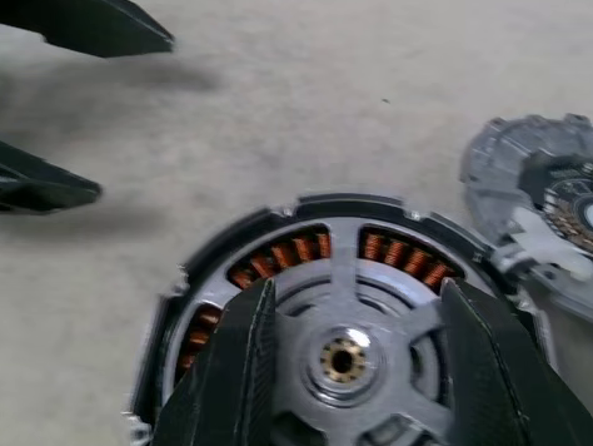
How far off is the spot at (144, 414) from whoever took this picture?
about 9cm
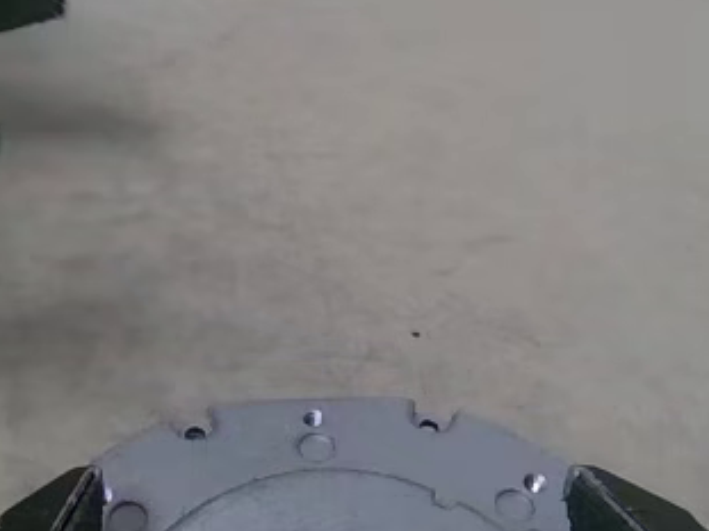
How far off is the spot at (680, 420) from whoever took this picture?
about 16cm
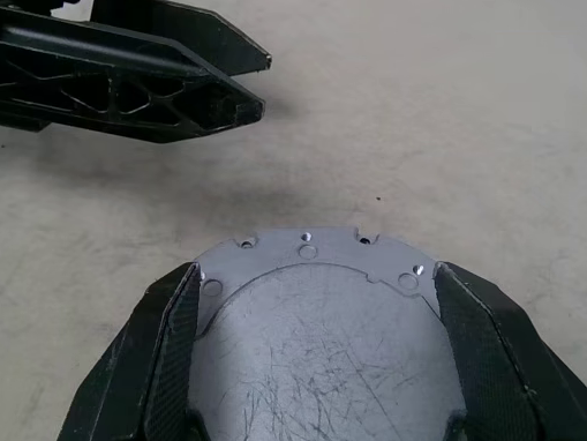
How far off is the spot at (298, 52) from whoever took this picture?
about 25cm
